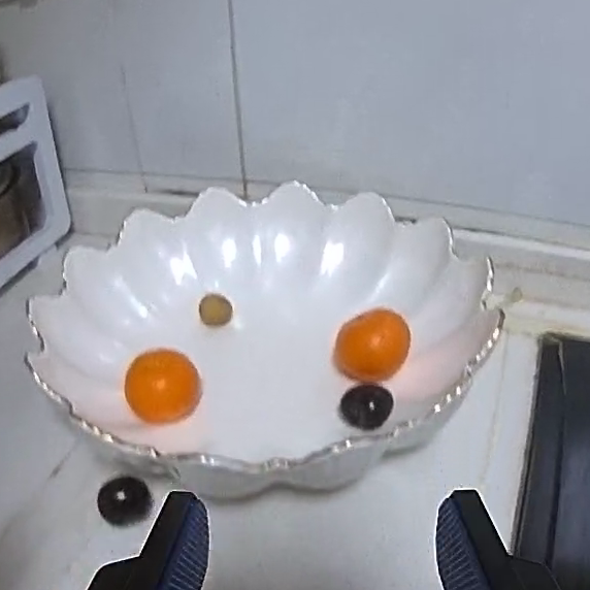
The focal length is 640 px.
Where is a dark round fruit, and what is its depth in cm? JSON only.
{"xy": [366, 405], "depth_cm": 34.6}
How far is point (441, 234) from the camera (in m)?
0.430
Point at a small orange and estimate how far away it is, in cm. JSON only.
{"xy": [160, 382], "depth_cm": 35.2}
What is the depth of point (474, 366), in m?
0.322
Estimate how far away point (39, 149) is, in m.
0.517
